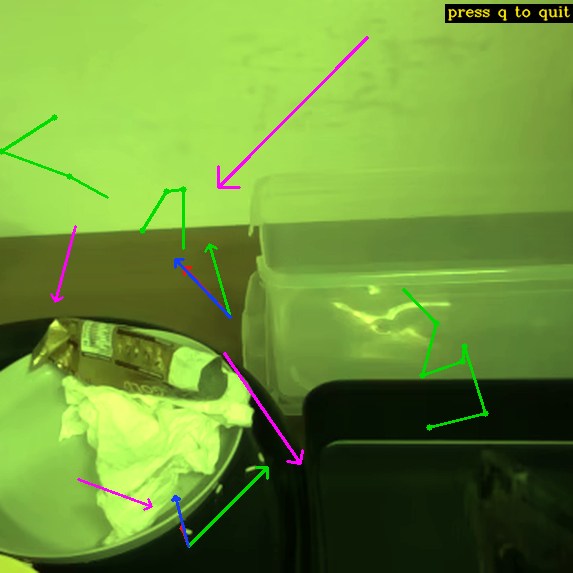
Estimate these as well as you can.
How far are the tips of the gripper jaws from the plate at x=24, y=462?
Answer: 26.4 cm.
